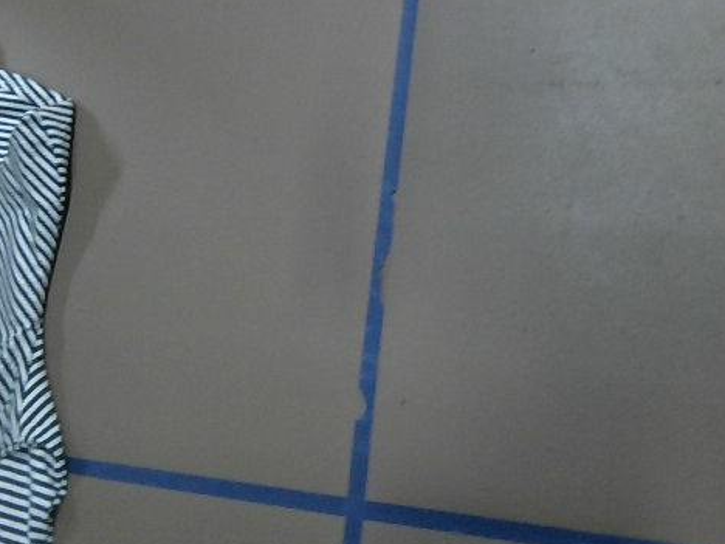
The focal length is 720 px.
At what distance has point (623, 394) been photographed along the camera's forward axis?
360 millimetres

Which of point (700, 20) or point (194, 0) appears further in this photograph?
point (194, 0)

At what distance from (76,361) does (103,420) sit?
43mm

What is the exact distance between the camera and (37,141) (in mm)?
463

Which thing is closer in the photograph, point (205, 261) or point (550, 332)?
point (550, 332)

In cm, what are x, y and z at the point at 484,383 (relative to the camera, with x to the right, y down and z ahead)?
(6.3, 5.8, 37.7)

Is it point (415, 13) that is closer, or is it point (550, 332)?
point (550, 332)

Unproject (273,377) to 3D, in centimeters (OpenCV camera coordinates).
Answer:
(-5.1, 6.0, 40.6)

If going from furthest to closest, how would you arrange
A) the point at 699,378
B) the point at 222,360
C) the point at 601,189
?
1. the point at 222,360
2. the point at 601,189
3. the point at 699,378

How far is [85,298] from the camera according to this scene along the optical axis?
451mm

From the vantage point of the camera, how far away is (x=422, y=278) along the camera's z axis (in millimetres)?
400

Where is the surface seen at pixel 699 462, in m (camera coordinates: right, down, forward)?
(0.159, 0.090, 0.344)

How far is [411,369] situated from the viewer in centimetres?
38.8

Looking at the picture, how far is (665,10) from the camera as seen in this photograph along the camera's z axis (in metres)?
0.40

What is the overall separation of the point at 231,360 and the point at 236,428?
1.53 inches

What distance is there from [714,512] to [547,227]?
0.16 meters

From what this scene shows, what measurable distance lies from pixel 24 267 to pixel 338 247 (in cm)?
20.7

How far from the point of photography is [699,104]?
0.39 m

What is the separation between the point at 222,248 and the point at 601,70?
0.24 metres

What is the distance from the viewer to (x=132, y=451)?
0.41 m

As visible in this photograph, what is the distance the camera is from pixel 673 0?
405 mm

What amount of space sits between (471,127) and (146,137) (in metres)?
0.21

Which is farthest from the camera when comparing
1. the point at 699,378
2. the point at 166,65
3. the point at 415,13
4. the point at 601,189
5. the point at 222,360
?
the point at 166,65
